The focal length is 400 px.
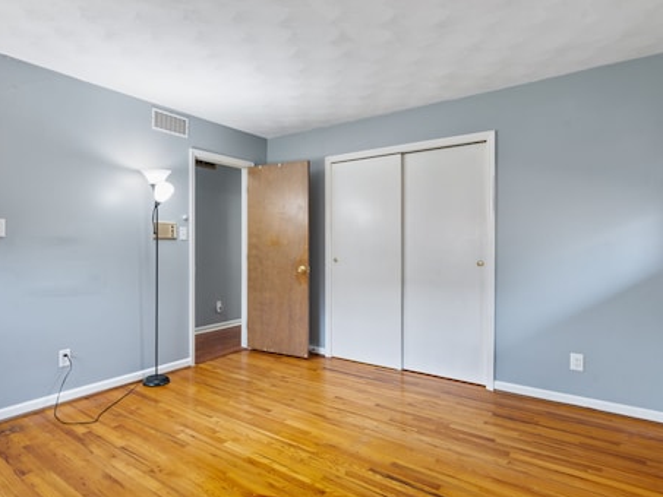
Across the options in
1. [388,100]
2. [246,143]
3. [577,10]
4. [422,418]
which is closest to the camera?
[577,10]

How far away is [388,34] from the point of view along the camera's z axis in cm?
244

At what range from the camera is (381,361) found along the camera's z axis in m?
3.92

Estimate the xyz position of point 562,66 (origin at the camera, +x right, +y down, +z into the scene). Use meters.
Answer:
(1.57, -1.25, 2.99)

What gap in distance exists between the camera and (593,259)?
9.93 ft

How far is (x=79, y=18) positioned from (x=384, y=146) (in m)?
2.62

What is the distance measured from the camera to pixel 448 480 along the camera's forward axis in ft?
6.70

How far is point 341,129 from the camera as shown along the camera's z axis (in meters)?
4.17

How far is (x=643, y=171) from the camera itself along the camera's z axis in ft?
9.48

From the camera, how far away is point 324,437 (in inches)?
94.9

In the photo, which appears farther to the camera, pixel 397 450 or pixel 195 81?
pixel 195 81

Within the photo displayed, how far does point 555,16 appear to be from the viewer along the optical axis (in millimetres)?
2334

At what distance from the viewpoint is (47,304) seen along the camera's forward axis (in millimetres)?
2631

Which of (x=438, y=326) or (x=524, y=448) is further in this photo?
(x=438, y=326)

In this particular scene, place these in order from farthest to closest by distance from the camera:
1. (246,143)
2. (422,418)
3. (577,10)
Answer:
(246,143) → (422,418) → (577,10)

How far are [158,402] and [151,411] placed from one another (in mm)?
152

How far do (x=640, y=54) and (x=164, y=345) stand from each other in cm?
411

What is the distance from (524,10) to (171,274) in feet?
10.3

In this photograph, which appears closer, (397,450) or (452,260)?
(397,450)

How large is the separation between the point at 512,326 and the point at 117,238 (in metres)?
3.21

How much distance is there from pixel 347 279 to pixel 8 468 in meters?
2.99

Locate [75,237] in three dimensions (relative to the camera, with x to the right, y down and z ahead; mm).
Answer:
(-1908, -80, 2804)

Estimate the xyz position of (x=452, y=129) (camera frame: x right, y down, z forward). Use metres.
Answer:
(1.00, -1.01, 3.57)
